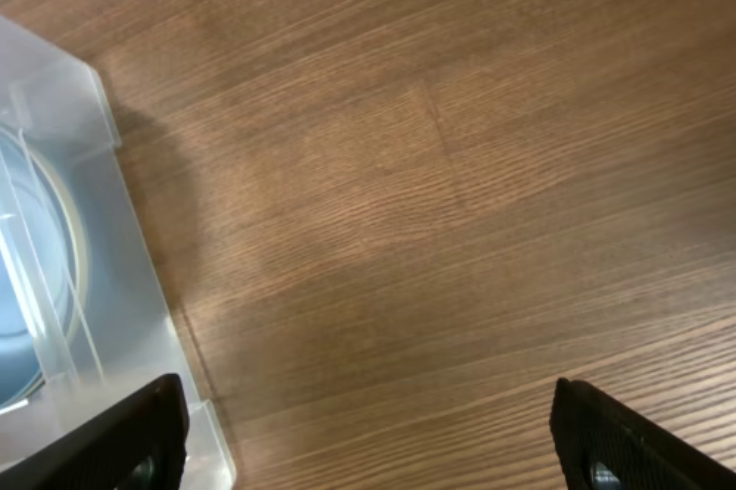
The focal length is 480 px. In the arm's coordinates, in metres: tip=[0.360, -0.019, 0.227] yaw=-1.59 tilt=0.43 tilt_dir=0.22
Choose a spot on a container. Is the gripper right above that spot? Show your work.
Container: at (47, 334)
Going straight down, the gripper lands at: (419, 268)
Gap right in the image ≈ -0.175 m
Gap up in the image ≈ -0.022 m
Image right, in the arm's axes = (cos(yaw), sin(yaw)) = (cos(-1.59), sin(-1.59)) = (-0.019, -1.000)
Image up, in the arm's axes = (-sin(yaw), cos(yaw)) = (1.000, -0.019)
Move = gap right * image right + gap up * image up = -0.175 * (-0.019, -1.000) + (-0.022) * (1.000, -0.019) = (-0.019, 0.175) m
Goal = tip + move = (0.360, -0.019) + (-0.019, 0.175) = (0.341, 0.156) m
Distance to move = sqrt((-0.019)^2 + 0.175^2) = 0.176 m
Lined up (within 0.02 m)? 0.176 >= 0.02, so no
